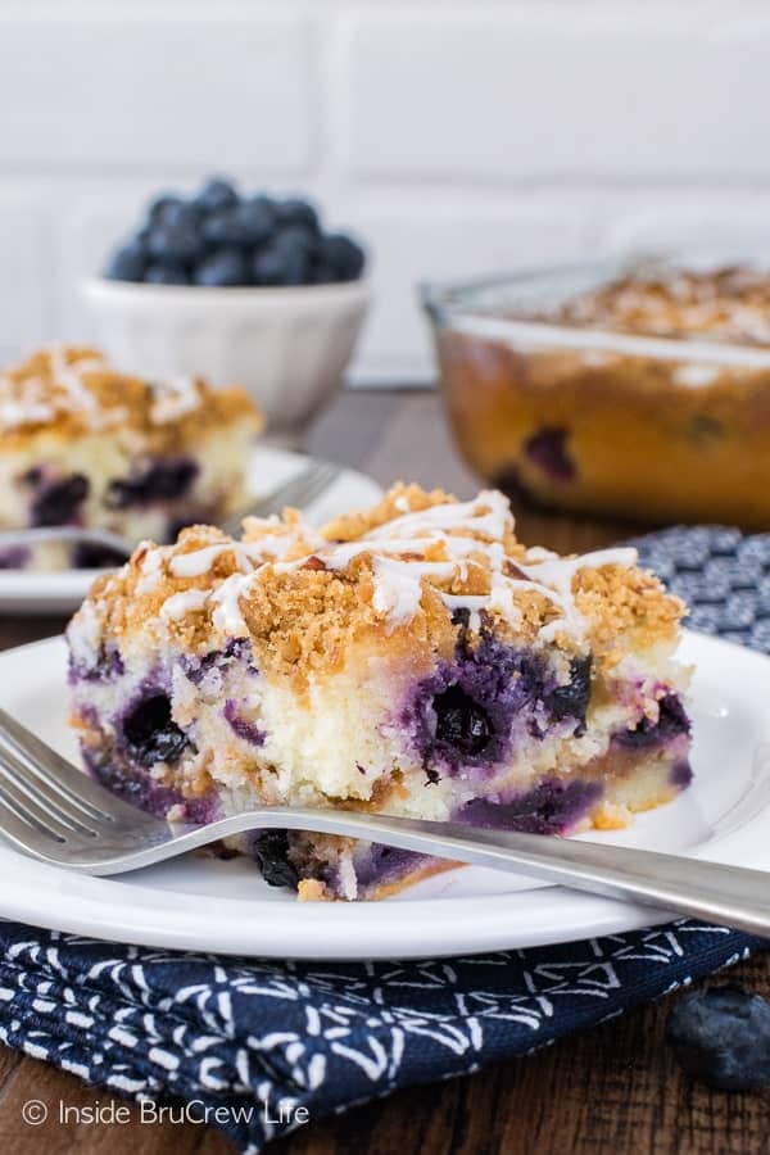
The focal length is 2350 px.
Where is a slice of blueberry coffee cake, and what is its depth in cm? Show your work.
Location: (381, 680)
Opposite edges: (73, 675), (684, 685)
Apparent size = √((684 − 73)² + (685 − 675)²) = 611 px
Real size ≈ 10.7 cm
Depth = focal length × real size ÷ apparent size = 2350 × 10.7 ÷ 611 = 41.2 cm
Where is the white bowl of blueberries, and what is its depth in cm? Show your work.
Location: (235, 298)
Opposite edges: (107, 267), (358, 331)
Apparent size = √((358 − 107)² + (331 − 267)²) = 259 px
Real size ≈ 7.9 cm
Depth = focal length × real size ÷ apparent size = 2350 × 7.9 ÷ 259 = 71.7 cm
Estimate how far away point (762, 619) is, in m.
0.526
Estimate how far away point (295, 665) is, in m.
0.394
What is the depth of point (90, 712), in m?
0.432
